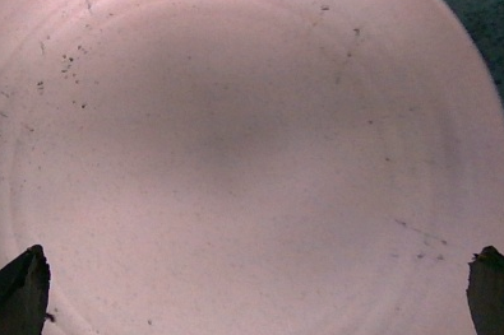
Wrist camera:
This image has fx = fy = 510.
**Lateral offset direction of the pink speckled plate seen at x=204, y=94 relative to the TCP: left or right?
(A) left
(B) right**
A

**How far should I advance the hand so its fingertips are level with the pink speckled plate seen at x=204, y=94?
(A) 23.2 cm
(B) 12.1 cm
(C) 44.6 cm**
B

